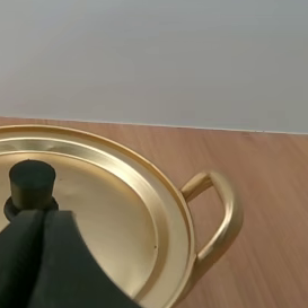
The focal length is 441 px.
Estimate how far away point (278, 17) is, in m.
0.401
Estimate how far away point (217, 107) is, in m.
0.449
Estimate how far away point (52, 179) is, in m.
0.211
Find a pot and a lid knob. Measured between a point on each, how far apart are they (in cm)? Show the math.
Pot: pixel (231, 222), depth: about 20.8 cm
Lid knob: pixel (32, 179), depth: about 20.8 cm
Gap in the image plane: about 9.7 cm
Depth gap = 20.8 - 20.8 = 0.0 cm
Total distance = sqrt(gap in the image plane^2 + depth gap^2) = sqrt(9.7^2 + 0.0^2) = 9.7 cm
